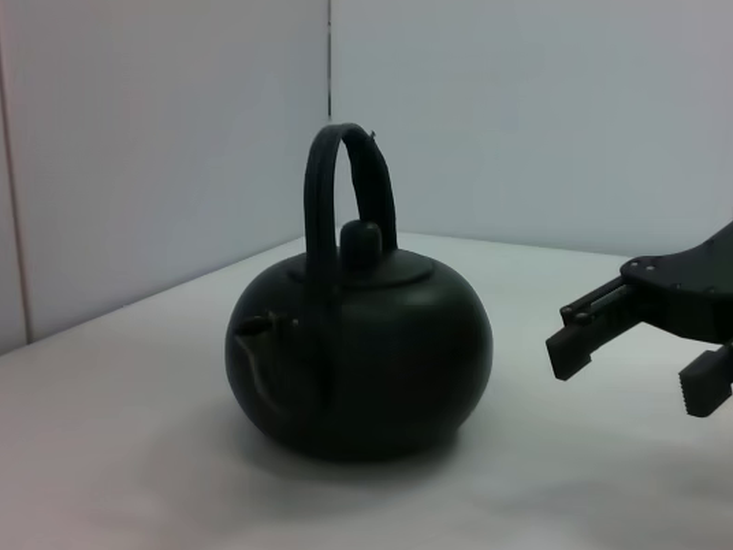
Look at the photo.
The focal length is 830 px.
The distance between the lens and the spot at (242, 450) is 41.1 cm.
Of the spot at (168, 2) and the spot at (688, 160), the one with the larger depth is the spot at (688, 160).
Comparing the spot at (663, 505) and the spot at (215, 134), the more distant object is the spot at (215, 134).
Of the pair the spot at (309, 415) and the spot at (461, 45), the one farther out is the spot at (461, 45).
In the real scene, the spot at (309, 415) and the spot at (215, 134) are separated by 39.3 cm, point to point.
